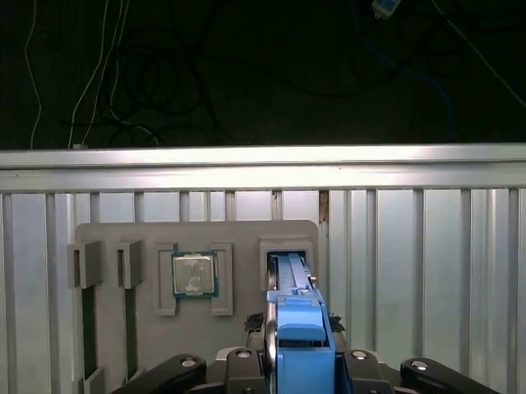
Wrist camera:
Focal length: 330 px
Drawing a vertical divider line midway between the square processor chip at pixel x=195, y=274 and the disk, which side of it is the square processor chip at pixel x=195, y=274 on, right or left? Left
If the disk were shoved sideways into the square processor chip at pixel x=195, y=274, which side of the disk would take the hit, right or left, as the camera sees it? Left
